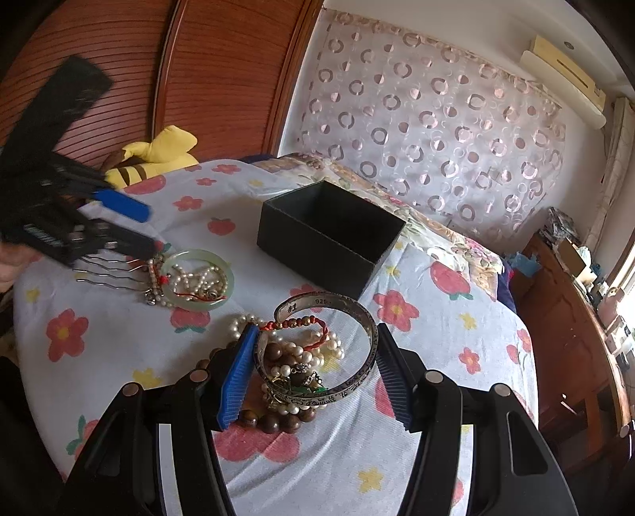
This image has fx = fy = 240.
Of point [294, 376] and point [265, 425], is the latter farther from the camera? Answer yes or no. No.
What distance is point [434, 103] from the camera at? Point [434, 103] is at a depth of 142.2 cm.
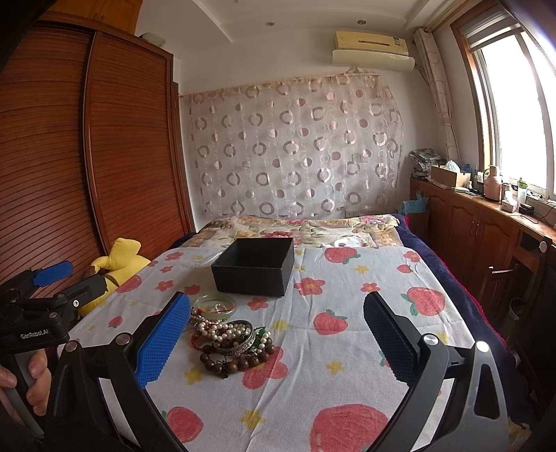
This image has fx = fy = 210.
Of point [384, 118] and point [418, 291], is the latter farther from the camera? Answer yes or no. No.
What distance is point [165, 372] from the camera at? Point [165, 372] is at a depth of 20.7 cm.
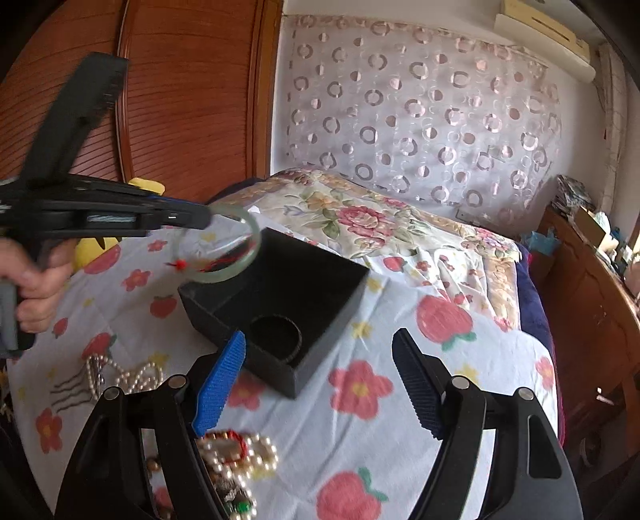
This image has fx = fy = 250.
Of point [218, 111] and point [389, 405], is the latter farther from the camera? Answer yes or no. No.
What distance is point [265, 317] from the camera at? Point [265, 317] is at a depth of 24.1 cm.
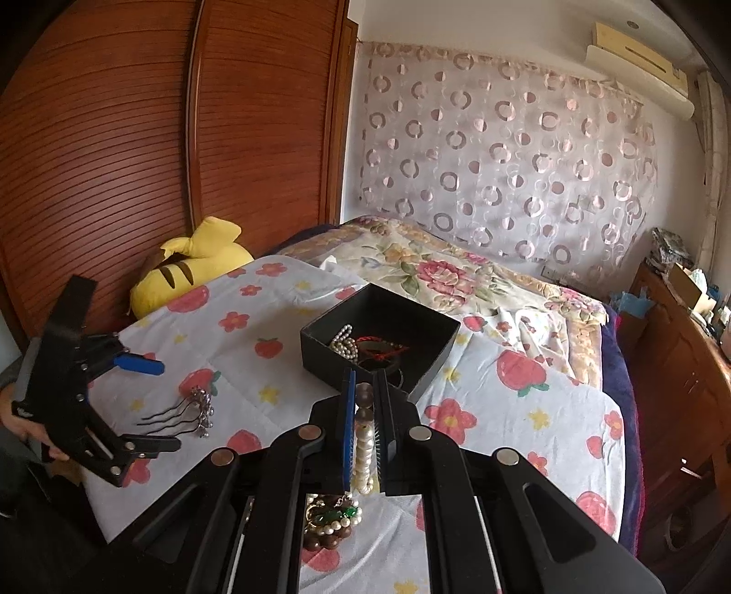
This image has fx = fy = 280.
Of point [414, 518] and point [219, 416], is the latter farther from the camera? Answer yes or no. Yes.
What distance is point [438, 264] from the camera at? Point [438, 264] is at a depth of 118.6 cm.
